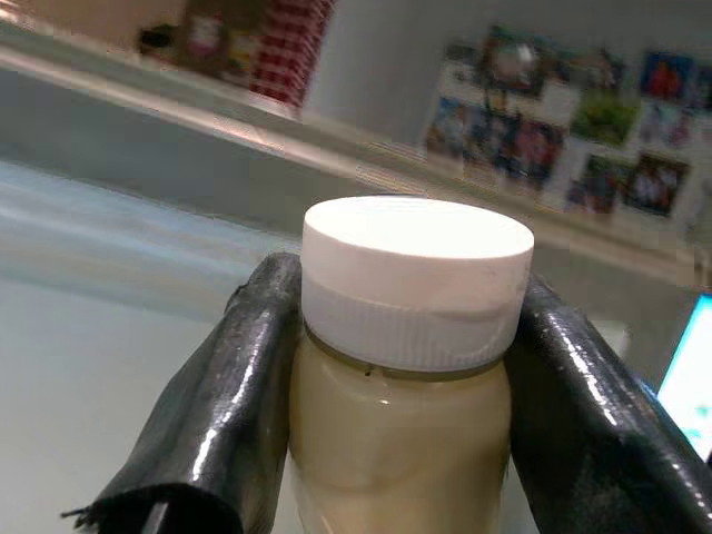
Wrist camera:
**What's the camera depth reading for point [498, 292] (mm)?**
~62 mm

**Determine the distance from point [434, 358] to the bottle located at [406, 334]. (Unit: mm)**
~6 mm

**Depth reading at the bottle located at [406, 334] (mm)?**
~60 mm

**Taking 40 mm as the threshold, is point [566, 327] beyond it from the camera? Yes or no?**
Yes

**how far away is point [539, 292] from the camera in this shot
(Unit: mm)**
~75 mm

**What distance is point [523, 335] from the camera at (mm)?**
~72 mm

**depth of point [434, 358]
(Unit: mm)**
~61 mm

